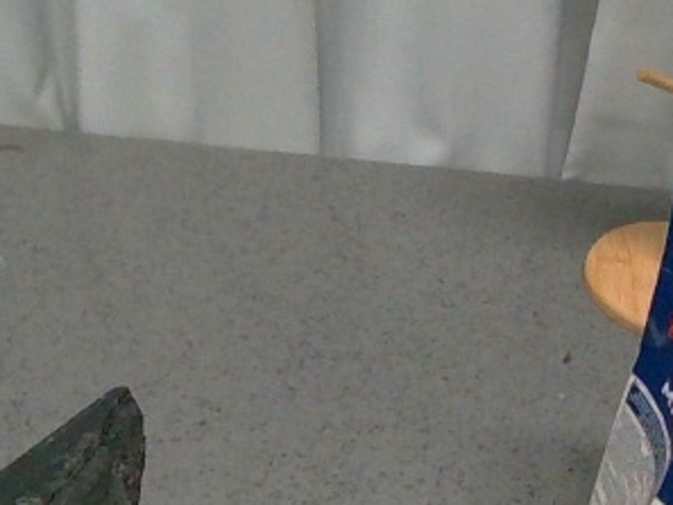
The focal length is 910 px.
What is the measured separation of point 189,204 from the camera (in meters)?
0.675

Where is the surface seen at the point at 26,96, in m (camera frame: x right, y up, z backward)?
(-0.251, 0.127, -0.767)

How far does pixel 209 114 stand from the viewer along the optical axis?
743 mm

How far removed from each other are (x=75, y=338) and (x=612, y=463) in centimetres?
32.1

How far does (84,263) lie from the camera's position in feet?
2.006

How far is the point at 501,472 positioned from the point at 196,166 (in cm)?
37.2

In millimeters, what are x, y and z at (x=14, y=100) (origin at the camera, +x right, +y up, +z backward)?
(-261, 124, -769)

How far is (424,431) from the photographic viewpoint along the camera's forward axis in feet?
1.579

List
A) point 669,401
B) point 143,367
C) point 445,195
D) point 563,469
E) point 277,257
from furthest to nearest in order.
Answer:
point 445,195 > point 277,257 > point 143,367 > point 563,469 > point 669,401

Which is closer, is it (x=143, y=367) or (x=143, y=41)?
(x=143, y=367)

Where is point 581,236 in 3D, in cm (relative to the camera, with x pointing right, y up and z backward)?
(17.8, 1.2, -64.3)

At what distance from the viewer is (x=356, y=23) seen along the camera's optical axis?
2.233 ft

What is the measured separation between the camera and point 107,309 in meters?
0.572

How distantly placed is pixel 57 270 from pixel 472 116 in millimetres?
321

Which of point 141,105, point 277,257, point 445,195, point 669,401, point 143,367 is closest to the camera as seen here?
point 669,401

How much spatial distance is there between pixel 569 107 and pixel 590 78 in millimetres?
39

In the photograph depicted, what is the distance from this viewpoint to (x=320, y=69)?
709 mm

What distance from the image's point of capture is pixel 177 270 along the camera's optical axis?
0.606 m

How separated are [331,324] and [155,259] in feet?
0.448

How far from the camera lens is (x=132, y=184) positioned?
69.6cm

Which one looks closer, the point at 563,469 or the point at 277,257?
the point at 563,469

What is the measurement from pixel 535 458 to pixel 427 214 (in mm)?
246

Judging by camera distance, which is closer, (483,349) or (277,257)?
(483,349)
